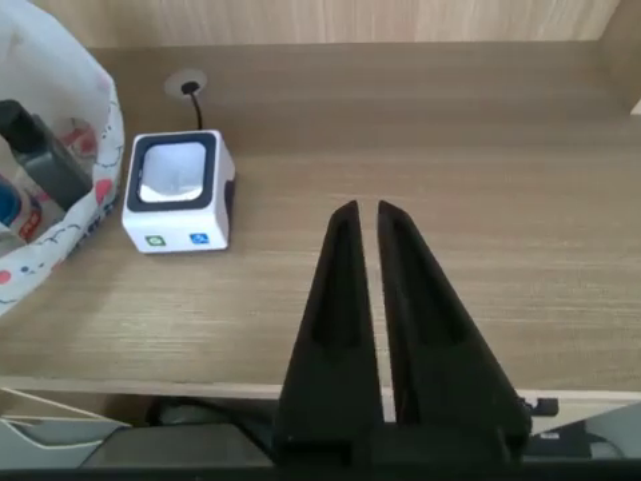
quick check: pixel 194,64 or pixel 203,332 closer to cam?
Pixel 203,332 is in front.
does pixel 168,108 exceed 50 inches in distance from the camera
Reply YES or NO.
NO
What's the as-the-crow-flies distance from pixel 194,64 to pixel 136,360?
Roughly 15.9 inches in a straight line.
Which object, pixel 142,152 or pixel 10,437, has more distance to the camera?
My answer is pixel 10,437.
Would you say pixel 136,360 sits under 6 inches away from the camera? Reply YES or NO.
NO
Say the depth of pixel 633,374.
Depth: 14.8 inches.
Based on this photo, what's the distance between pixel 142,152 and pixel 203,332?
roughly 7.5 inches
